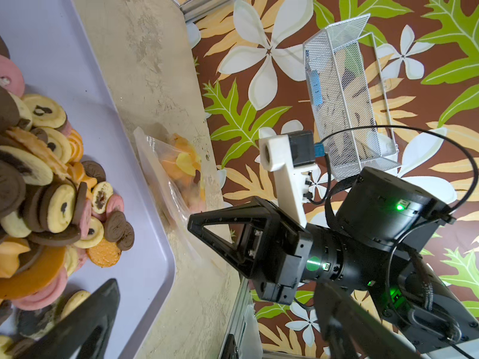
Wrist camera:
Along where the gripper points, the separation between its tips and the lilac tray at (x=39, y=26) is 16 centimetres.
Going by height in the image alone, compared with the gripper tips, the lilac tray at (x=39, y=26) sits higher.
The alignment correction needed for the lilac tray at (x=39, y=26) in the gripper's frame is 16 centimetres to the left and 12 centimetres up.
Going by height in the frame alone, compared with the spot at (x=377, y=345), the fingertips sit higher.
